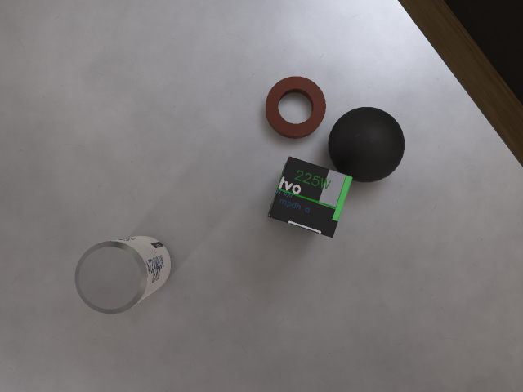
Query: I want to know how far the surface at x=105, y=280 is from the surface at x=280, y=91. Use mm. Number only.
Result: 236
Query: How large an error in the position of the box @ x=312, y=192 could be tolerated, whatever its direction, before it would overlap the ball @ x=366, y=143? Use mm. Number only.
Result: 10
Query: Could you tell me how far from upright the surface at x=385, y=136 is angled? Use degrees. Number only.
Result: 69
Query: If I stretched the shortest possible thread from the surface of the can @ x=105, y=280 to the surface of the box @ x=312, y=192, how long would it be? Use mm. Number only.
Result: 96
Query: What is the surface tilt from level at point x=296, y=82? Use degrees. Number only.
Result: 0
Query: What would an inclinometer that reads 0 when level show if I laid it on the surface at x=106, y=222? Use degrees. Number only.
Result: 0
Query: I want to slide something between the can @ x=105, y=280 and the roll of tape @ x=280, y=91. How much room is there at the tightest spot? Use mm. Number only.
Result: 148
